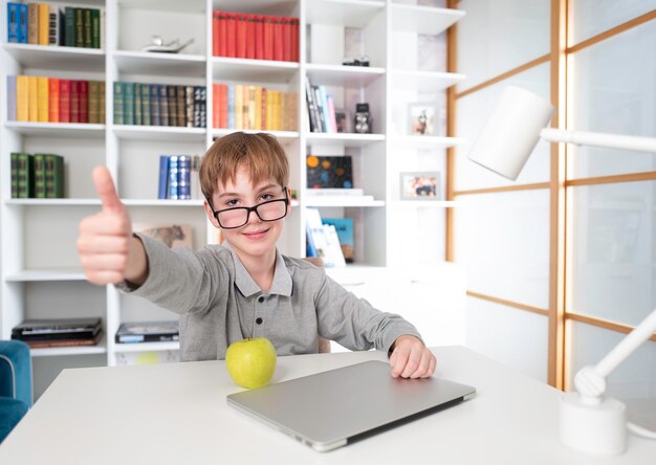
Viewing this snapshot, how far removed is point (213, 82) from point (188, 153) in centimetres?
44

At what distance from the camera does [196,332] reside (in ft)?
4.15

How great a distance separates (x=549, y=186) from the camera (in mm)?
2701

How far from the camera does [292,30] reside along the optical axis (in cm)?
296

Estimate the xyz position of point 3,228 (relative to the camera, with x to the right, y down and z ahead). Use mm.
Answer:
(-1585, -18, 2643)

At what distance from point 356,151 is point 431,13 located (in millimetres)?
905

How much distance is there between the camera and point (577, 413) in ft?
2.17

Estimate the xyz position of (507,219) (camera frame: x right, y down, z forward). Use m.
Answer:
(1.02, -0.07, 3.07)

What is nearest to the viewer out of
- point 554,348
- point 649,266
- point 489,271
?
point 649,266

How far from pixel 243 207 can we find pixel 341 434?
25.8 inches

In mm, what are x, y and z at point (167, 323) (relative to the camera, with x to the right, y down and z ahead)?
(-895, 505, 3010)

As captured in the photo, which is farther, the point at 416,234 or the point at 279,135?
the point at 416,234

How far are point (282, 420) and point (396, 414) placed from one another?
6.2 inches

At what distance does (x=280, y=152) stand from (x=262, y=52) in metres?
1.73

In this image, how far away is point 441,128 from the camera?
359 centimetres

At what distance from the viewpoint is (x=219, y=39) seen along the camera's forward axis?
113 inches

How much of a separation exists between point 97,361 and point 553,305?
97.9 inches

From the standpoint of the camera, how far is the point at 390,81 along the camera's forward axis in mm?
3027

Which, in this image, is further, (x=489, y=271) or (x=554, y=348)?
(x=489, y=271)

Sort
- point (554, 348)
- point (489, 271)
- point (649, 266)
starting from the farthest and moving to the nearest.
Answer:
point (489, 271) > point (554, 348) > point (649, 266)

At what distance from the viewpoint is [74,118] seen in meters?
2.76

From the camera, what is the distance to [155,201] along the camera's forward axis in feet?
9.12

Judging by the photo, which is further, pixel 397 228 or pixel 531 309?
pixel 397 228
